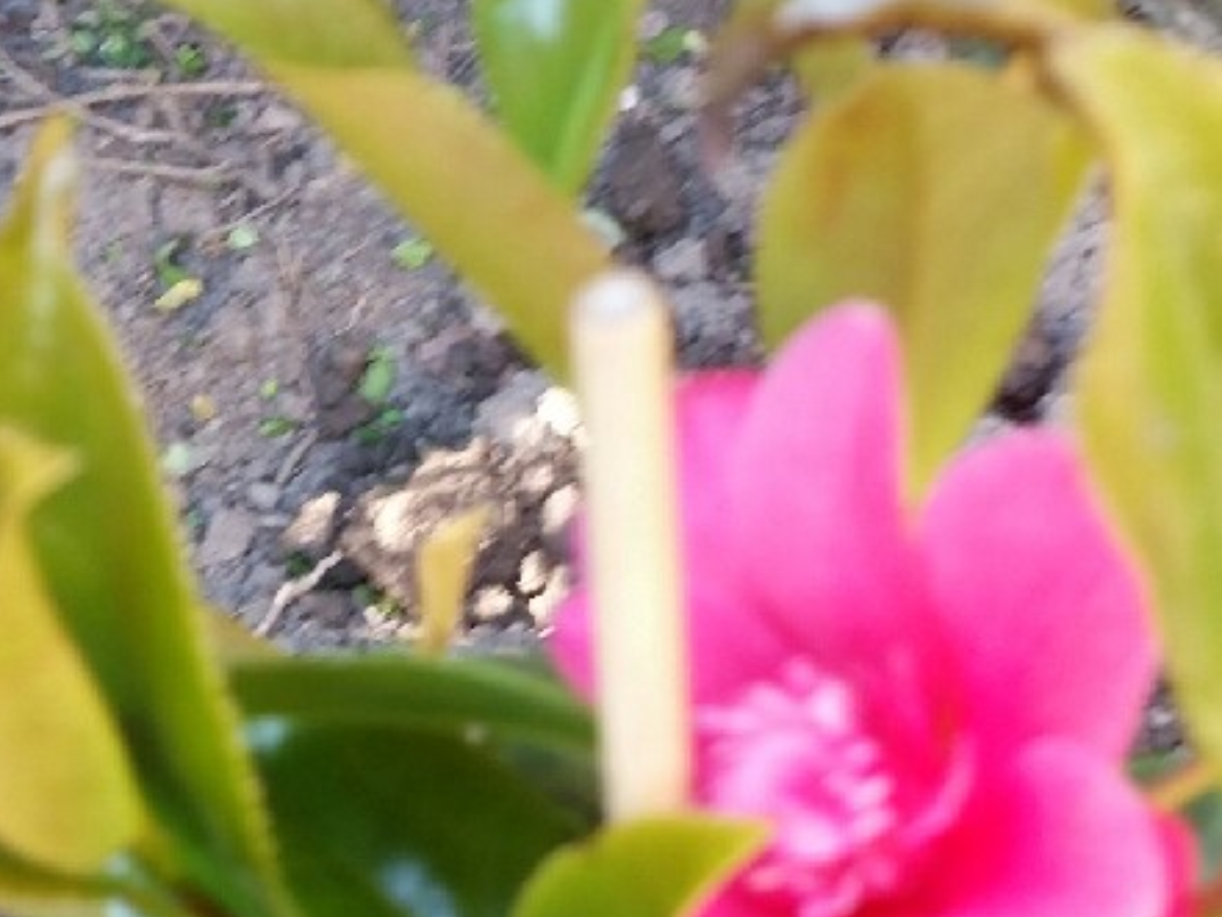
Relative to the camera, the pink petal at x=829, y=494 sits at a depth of 14.0 inches.
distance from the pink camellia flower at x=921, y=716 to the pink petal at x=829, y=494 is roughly 0.8 inches
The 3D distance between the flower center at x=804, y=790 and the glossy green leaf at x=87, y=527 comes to 2.6 inches.
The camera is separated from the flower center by 14.0 inches.
